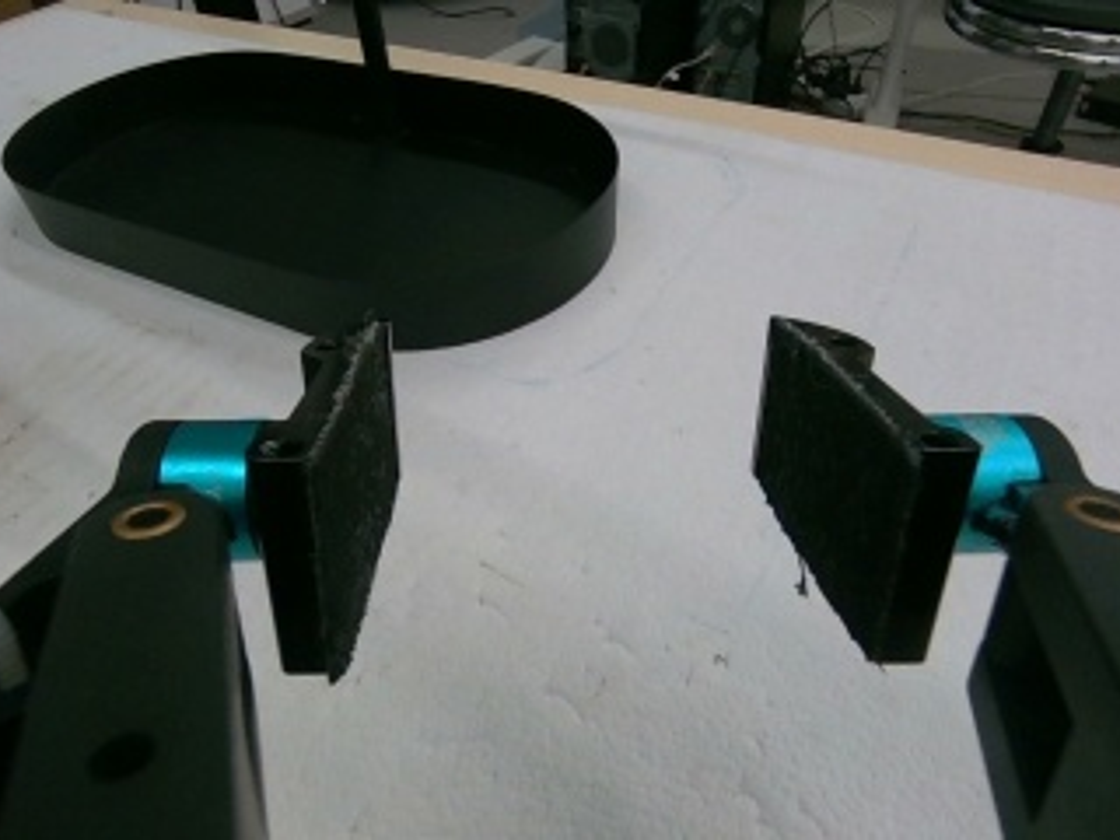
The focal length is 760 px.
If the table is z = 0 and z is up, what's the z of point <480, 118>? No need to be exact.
Its height is 15 mm.
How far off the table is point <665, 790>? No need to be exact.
Its height is 0 mm.
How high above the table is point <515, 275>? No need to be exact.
Its height is 23 mm.
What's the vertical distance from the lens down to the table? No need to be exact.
It's 171 mm up.
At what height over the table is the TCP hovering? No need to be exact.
I'd estimate 86 mm.
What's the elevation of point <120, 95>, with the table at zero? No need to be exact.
It's 22 mm up.
